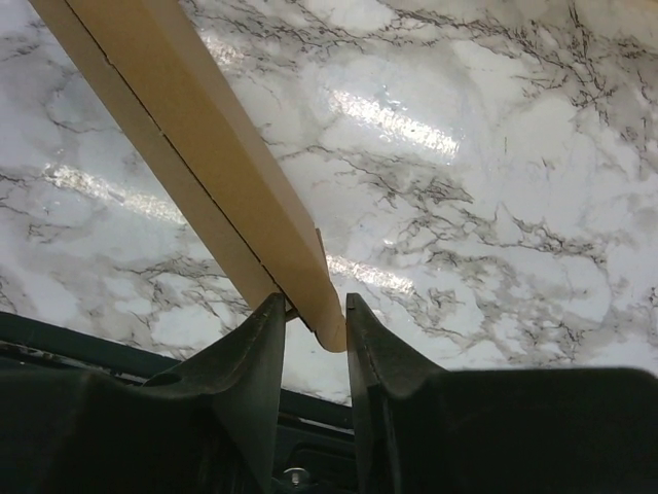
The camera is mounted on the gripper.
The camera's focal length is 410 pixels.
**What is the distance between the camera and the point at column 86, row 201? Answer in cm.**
28.2 cm

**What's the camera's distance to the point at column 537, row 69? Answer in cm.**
29.6 cm

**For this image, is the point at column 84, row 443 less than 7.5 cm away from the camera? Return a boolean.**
True

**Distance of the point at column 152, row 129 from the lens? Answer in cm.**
14.3 cm

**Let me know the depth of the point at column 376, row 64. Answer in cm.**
28.0 cm

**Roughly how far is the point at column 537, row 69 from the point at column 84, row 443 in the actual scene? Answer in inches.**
13.7 in

